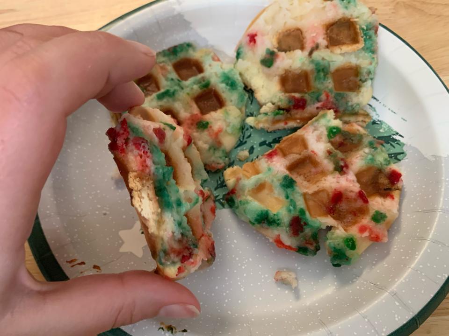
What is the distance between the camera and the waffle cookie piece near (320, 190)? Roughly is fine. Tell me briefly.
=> Roughly 25 cm from the viewpoint.
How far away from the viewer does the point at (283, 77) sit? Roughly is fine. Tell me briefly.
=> Roughly 27 cm.
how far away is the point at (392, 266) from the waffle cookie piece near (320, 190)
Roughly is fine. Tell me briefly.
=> ~5 cm
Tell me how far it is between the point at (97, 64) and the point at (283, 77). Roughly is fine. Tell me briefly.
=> About 10 cm apart.
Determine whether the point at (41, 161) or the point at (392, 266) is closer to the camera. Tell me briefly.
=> It's the point at (41, 161).
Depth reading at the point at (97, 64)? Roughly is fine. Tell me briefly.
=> I'd estimate 20 cm.
